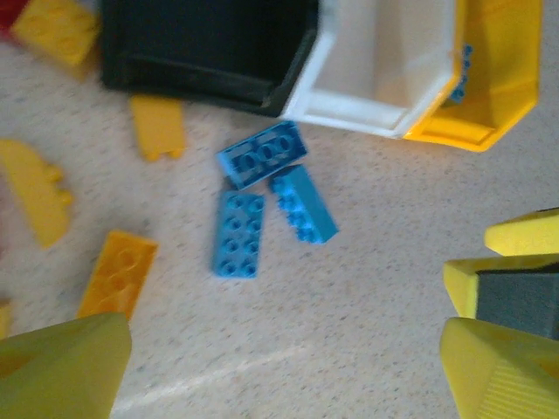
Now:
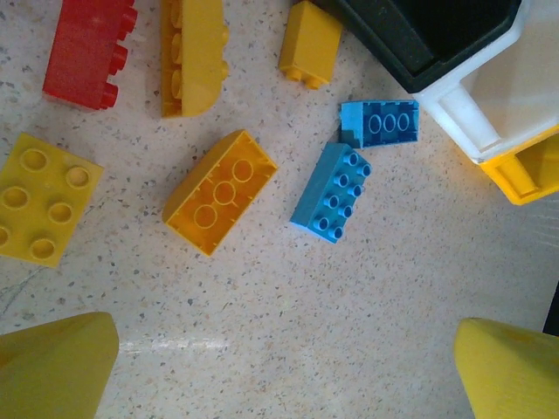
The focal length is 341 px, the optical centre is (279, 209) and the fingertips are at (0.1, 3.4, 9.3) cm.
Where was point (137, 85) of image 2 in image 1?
[20, 228]
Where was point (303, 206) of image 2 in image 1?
[214, 256]
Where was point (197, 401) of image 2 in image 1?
out of view
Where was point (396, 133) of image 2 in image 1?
[284, 154]
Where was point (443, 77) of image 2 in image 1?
[292, 94]
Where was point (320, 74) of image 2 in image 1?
[175, 146]
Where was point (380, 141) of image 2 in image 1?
[268, 170]
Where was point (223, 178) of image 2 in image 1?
[111, 273]
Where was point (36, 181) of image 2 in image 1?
out of view
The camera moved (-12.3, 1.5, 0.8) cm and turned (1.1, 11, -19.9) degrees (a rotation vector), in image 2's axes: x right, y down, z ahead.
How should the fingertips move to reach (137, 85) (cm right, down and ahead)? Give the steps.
Same point in image 1: (20, 228)
Lens distortion: small
Without the rotation = (20, 228) rotated by (-1.1, -11, 19.9) degrees = (-91, 120)
Parallax in x = -91 − 137 = -228 px
Pixels from centre = -91 − 279 = -370 px
Depth = (focal length × move right − pixels from centre × move ahead) / parallax = (341 × (-12.3) − (-370) × 0.8) / (-228) = (-4194.3 − (-296)) / (-228) = -3898.3 / (-228) = 17.1 cm
Right of the camera = (x − centre x) × depth / focal length = (137 − 279) × 17.1 / 341 = -7.1 cm
Down from the camera = (y − centre y) × depth / focal length = (85 − 209) × 17.1 / 341 = -6.2 cm
Offset = (right, down, depth) − fingertips = (-7.1, -6.2, 17.1) − (0.1, 3.4, 9.3) = (-7.2, -9.6, 7.8) cm
Would the fingertips close on that exact spot? no
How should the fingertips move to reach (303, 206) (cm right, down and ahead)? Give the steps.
Same point in image 1: (214, 256)
Lens distortion: small
Without the rotation = (214, 256) rotated by (-1.1, -11, 19.9) degrees = (129, 227)
Parallax in x = 129 − 303 = -174 px
Pixels from centre = 129 − 279 = -150 px
Depth = (focal length × move right − pixels from centre × move ahead) / parallax = (341 × (-12.3) − (-150) × 0.8) / (-174) = (-4194.3 − (-120)) / (-174) = -4074.3 / (-174) = 23.4 cm
Right of the camera = (x − centre x) × depth / focal length = (303 − 279) × 23.4 / 341 = 1.6 cm
Down from the camera = (y − centre y) × depth / focal length = (206 − 209) × 23.4 / 341 = -0.2 cm
Offset = (right, down, depth) − fingertips = (1.6, -0.2, 23.4) − (0.1, 3.4, 9.3) = (1.5, -3.6, 14.1) cm
Would the fingertips close on that exact spot? no
